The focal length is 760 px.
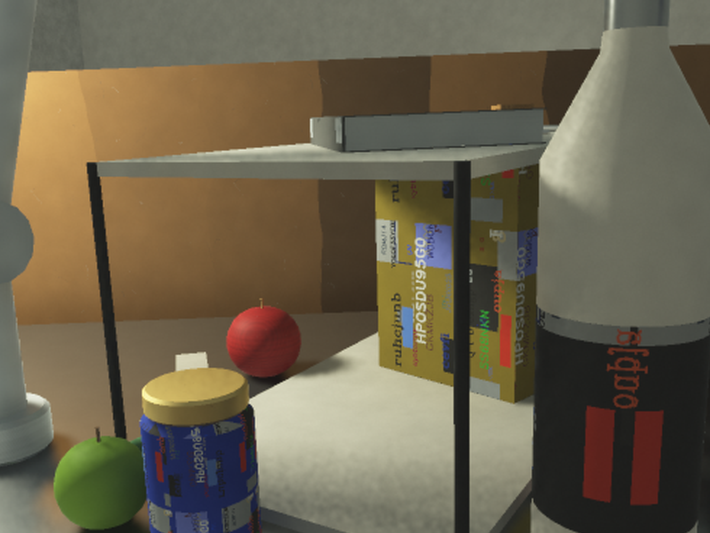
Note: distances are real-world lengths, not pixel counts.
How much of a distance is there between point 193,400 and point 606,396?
217 mm

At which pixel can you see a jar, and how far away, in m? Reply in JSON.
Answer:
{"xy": [200, 469], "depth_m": 0.416}

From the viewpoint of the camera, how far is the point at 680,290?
368 millimetres

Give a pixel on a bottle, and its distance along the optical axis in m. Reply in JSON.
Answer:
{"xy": [625, 322], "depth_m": 0.371}

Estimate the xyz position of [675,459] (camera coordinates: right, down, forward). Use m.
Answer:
(0.161, 0.097, 0.386)

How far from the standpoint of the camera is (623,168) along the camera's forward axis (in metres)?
0.359

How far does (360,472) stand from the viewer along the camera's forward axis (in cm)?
54.0

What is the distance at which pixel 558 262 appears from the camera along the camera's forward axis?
15.29 inches

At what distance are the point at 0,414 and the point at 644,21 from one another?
1.734 feet

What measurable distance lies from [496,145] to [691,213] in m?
0.186

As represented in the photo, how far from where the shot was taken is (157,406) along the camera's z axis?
0.416 metres

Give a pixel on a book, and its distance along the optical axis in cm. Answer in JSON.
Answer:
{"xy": [428, 131], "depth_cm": 52.1}

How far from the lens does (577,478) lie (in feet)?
1.304

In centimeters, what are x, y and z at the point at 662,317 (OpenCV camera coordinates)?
(14.7, 2.5, 36.9)

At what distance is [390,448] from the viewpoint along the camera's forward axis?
580mm

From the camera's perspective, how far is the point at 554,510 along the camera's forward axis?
0.412 meters
